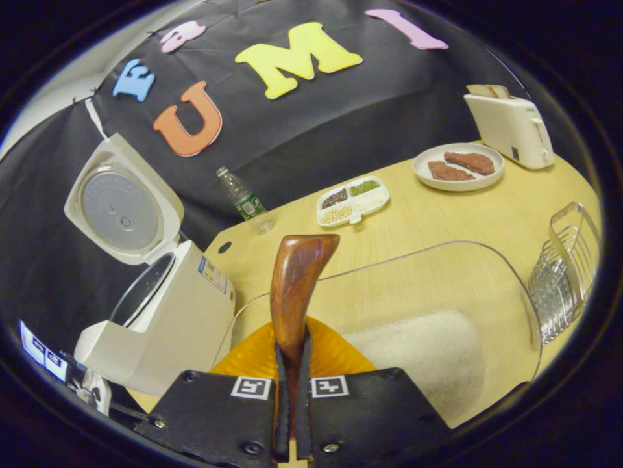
- camera to pixel x=352, y=367 distance pls
Measure in centimetres. Just the number.
= 7.9
- Measure pixel x=317, y=121 to pixel x=352, y=367, straight line. Measure in centimetres. Just the number.
= 67.1
- Which has the lower depth value, pixel x=395, y=238 or pixel x=287, y=226?
= pixel x=395, y=238
- Tell me the distance from the viewpoint to pixel x=348, y=199. Measure in centimetres. Just the number.
= 46.1
- In this picture, how far from the camera is pixel x=153, y=171? Measure in centimetres. Just the number.
= 23.6
- Give an estimate of the distance between pixel x=348, y=199 and pixel x=431, y=305. Measure in centimetres. Just the number.
= 32.8
- What's the z-distance of pixel x=317, y=121 from the camera? Measure in centimetres. Just the number.
= 56.2
- How far does the camera sit from pixel x=431, y=305? Measure in centimetres. Just the number.
= 18.7
